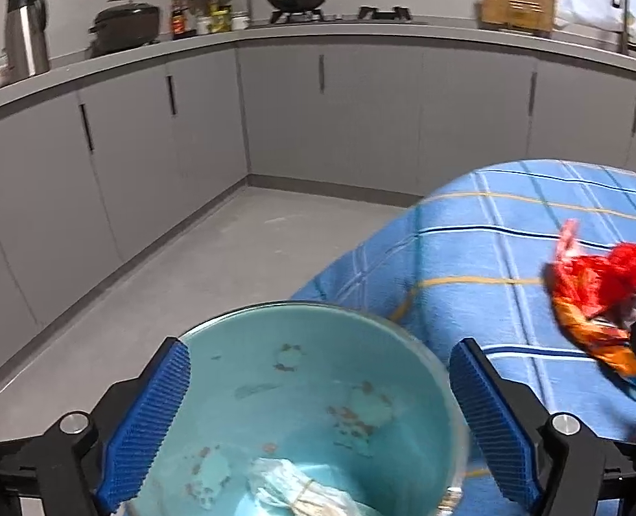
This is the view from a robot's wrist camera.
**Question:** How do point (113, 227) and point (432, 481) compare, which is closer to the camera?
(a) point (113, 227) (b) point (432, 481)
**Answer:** b

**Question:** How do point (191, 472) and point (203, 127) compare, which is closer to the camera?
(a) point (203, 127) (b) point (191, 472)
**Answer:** b

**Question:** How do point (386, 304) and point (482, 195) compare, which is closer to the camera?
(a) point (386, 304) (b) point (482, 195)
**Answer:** a

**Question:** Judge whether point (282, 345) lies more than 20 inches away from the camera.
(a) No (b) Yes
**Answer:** a

